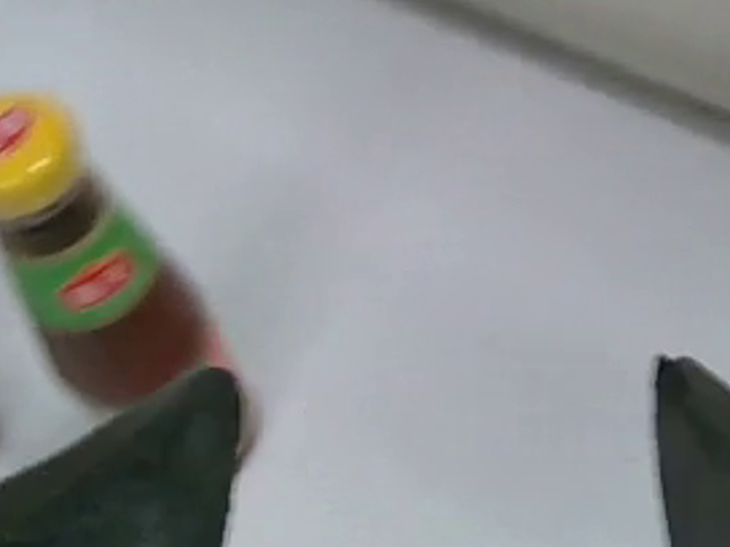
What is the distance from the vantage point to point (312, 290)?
0.47 m

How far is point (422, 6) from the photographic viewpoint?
554 millimetres

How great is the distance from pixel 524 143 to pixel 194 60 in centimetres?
17.7

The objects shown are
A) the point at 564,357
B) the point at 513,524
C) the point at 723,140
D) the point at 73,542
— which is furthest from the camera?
the point at 723,140

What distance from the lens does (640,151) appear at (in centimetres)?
48.6

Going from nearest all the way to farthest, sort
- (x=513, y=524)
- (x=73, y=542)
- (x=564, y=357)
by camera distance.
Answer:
(x=73, y=542) < (x=513, y=524) < (x=564, y=357)

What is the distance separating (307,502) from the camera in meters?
0.41

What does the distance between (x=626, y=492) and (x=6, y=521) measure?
338 millimetres

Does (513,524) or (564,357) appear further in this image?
(564,357)

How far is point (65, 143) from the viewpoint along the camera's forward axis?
0.28m

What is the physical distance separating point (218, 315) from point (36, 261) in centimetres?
16.9

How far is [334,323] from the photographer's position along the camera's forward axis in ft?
1.50

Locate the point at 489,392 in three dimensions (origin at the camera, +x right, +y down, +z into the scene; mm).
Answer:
(51, 48, 430)

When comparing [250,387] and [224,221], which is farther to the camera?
[224,221]

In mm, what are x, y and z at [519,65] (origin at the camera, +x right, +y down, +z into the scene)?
(77, -104, 523)

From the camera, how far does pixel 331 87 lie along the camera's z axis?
52.9 cm

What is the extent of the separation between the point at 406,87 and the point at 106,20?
0.557 ft

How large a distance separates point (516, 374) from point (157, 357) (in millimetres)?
158

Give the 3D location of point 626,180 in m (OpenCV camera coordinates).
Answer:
(0.120, -0.042, 0.477)

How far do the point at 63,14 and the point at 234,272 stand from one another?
0.658 feet

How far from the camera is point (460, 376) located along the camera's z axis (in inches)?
17.15

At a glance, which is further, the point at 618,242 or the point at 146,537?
the point at 618,242

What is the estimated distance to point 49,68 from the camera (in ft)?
1.84
